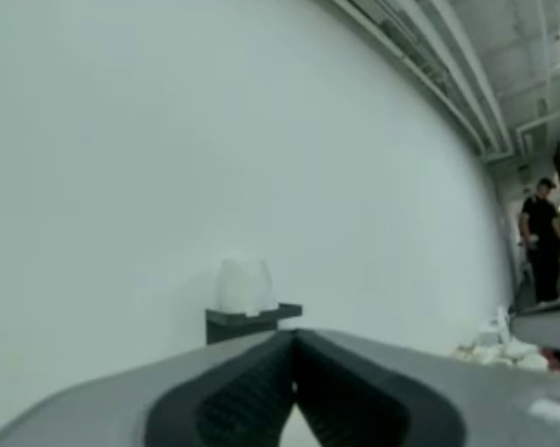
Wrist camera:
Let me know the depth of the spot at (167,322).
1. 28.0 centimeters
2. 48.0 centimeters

2

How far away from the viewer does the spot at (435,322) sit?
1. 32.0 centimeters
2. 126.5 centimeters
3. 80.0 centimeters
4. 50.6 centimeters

2

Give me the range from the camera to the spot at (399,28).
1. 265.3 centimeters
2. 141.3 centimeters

2

